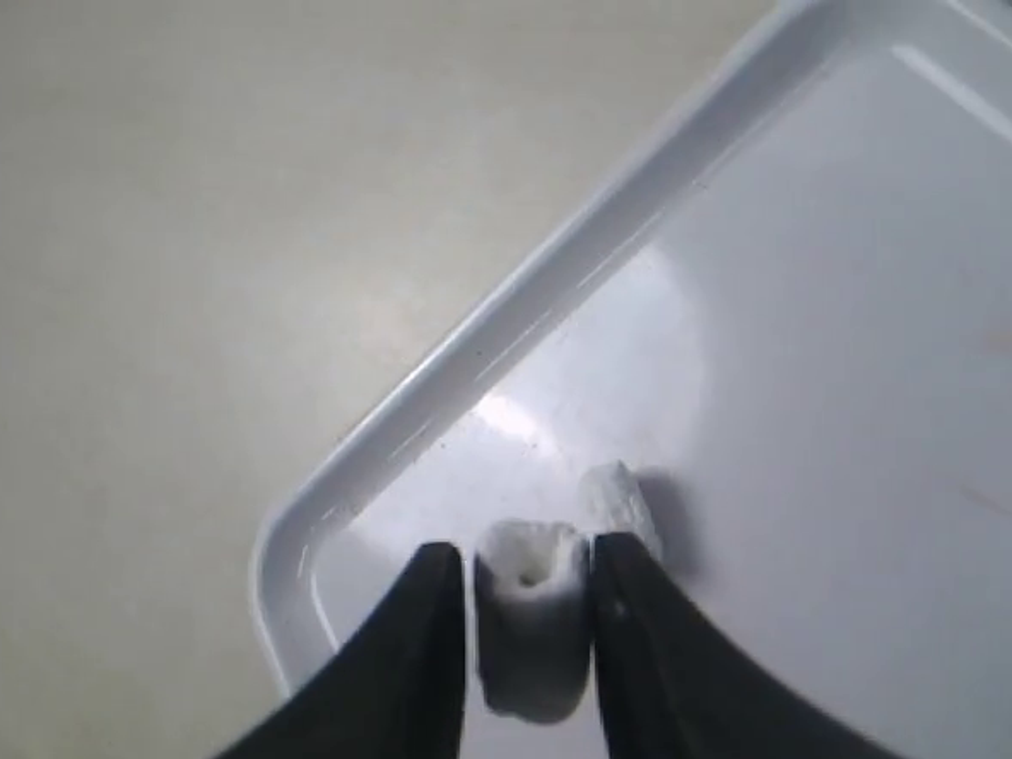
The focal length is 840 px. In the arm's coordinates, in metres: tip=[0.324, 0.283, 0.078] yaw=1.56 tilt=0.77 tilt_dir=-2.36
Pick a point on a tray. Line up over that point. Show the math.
Tray: at (864, 308)
Where the gripper would land: (529, 610)
Error right in the image ≈ 0.029 m
Error up in the image ≈ 0.059 m
Image right, in the arm's axes = (cos(yaw), sin(yaw)) = (cos(1.56), sin(1.56)) = (0.011, 1.000)
Image up, in the arm's axes = (-sin(yaw), cos(yaw)) = (-1.000, 0.011)
Move = error right · image right + error up · image up = 0.029 · (0.011, 1.000) + 0.059 · (-1.000, 0.011) = (-0.059, 0.030) m
Target = tip + move = (0.324, 0.283) + (-0.059, 0.030) = (0.265, 0.313) m
Distance to move = √((-0.059)² + 0.030²) = 0.066 m
Lined up before moving (within 0.02 m)? 0.066 ≥ 0.02, so no
